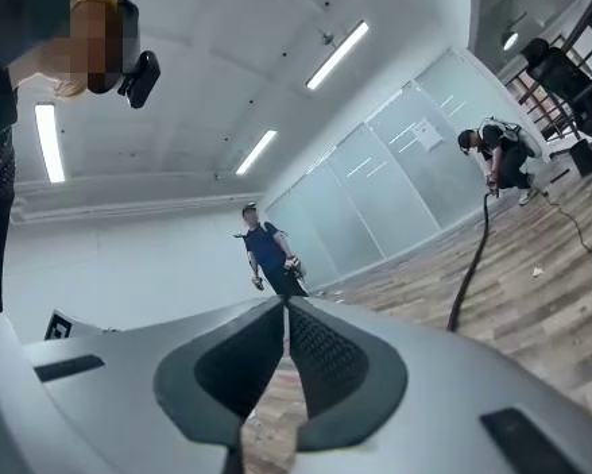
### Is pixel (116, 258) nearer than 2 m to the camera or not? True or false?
false

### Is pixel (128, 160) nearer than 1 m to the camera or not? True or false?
false

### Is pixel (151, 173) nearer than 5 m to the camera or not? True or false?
true

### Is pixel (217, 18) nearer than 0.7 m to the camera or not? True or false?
false

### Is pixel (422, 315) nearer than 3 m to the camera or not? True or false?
true

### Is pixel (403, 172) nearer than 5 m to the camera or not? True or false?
true

